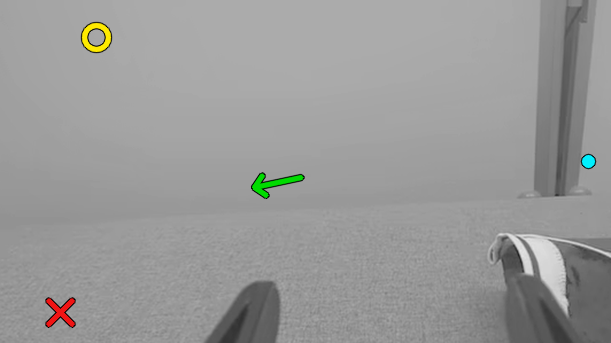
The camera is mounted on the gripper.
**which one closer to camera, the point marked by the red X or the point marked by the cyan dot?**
point marked by the red X

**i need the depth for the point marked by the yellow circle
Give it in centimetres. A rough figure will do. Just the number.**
84

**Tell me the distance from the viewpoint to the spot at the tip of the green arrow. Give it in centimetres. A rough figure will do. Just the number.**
88

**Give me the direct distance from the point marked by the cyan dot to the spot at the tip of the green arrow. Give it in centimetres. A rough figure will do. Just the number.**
49

